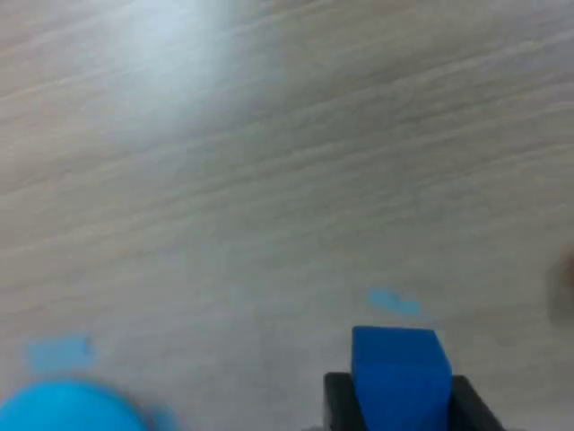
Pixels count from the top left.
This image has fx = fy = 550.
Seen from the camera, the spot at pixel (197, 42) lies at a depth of 0.221 m.
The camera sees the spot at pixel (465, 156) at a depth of 0.223 m.
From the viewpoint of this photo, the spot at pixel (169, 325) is 0.256 m away.
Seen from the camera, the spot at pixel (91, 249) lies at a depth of 0.249 m.
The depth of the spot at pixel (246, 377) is 0.259 m.
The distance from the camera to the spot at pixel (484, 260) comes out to 0.234 m.
